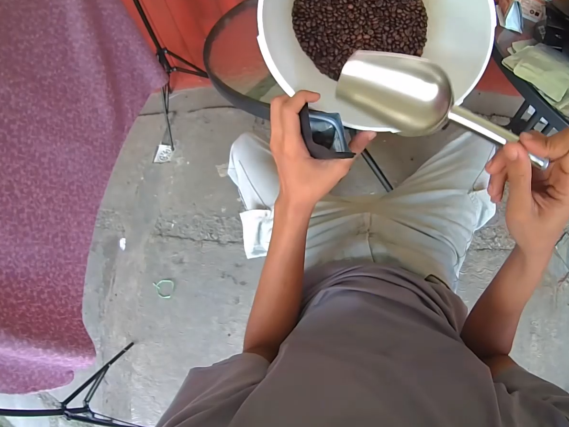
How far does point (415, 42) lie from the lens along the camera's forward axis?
34.7 cm

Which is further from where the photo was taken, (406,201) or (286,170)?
(406,201)

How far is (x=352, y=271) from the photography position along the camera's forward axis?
15.25 inches

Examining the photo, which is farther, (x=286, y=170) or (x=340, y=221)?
(x=340, y=221)

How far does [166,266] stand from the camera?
1.113 meters

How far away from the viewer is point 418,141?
3.526 feet

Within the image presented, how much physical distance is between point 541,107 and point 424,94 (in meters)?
0.459

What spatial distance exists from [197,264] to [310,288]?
799 millimetres

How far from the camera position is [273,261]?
36.3cm

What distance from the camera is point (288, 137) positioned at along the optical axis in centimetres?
28.6

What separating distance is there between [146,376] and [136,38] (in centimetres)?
130.9

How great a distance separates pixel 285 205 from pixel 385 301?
6.73 inches

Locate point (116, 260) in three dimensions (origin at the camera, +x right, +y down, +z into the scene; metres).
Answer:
(-0.753, 0.214, 1.152)

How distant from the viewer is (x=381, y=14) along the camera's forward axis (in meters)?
0.343

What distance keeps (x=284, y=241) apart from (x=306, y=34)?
0.292 metres

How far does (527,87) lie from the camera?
39.5 centimetres

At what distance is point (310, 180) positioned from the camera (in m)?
0.316

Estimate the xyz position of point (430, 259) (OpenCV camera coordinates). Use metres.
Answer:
(0.222, 0.073, 0.408)

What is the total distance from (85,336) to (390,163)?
1218mm

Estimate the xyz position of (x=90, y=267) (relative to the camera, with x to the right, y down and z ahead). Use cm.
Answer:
(-91.0, 25.5, 113.7)
